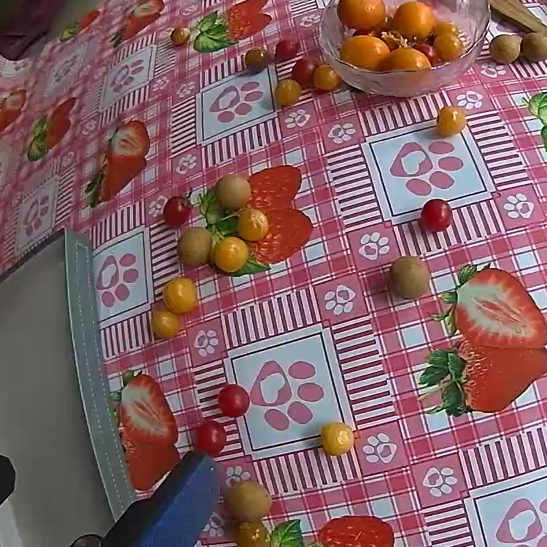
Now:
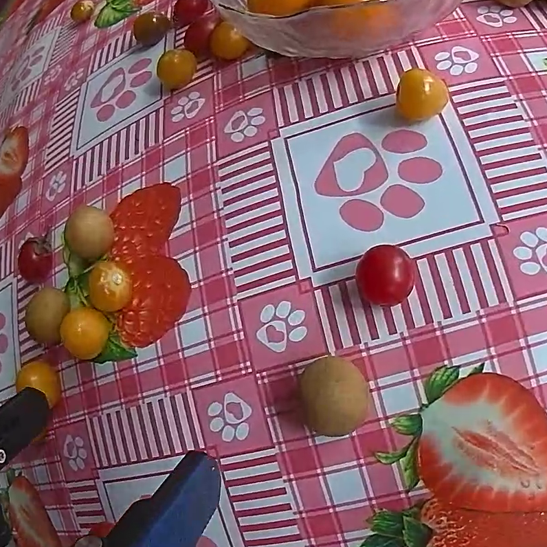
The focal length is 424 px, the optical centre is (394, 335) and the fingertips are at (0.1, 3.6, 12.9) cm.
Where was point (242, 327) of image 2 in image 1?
[349, 247]
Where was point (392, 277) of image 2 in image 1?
[441, 215]
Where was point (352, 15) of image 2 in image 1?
[414, 76]
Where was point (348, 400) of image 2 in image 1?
[419, 275]
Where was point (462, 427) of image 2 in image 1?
[480, 298]
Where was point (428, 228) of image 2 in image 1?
[456, 194]
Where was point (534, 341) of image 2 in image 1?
[517, 252]
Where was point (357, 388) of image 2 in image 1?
[424, 273]
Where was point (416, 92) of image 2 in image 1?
[448, 120]
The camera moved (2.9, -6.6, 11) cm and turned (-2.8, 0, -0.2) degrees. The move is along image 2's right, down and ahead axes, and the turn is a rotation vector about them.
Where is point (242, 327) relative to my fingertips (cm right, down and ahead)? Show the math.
Match in image 1: (349, 247)
Lens distortion: small
Corrected for the turn = (349, 247) rotated by (2.8, 0, 0.2) degrees = (349, 225)
Parallax in x = 349 − 242 = 107 px
Pixels from centre = 349 − 394 = -45 px
Depth = (focal length × move right − pixels from centre × move ahead) / parallax = (424 × 2.9 − (-45) × 11) / 107 = (1229.6 − (-495)) / 107 = 1724.6 / 107 = 16.1 cm
Right of the camera ≈ -6.0 cm
Down from the camera ≈ -0.3 cm
Offset = (right, down, depth) − fingertips = (-6.0, -0.3, 16.1) − (0.1, 3.6, 12.9) = (-6.1, -3.9, 3.2) cm
Would closing now pinch that exact spot? no
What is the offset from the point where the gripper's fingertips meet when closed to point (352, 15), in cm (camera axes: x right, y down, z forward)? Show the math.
Match in image 1: (414, 76)
Lens distortion: too large to triangulate
Depth by eye ≈ 11.5 cm
Right of the camera ≈ -1.4 cm
Down from the camera ≈ -11.0 cm
Offset = (right, down, depth) − fingertips = (-1.4, -11.0, 11.5) − (0.1, 3.6, 12.9) = (-1.5, -14.6, -1.4) cm
Would closing now pinch that exact spot? no
